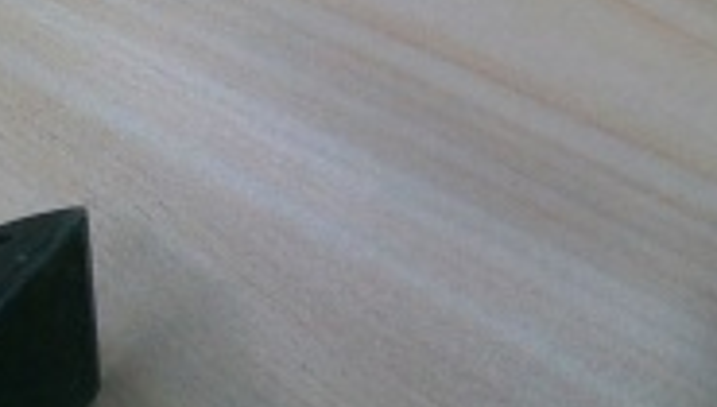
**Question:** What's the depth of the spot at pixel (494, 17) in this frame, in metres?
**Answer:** 0.127 m

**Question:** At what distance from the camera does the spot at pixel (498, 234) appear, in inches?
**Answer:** 4.4 in

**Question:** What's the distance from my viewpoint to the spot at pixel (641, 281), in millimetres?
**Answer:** 108 mm

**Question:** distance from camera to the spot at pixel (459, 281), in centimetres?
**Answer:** 10.8 cm

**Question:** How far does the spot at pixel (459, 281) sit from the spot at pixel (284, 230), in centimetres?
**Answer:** 2.4 cm

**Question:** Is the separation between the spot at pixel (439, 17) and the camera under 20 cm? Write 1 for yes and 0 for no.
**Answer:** 1

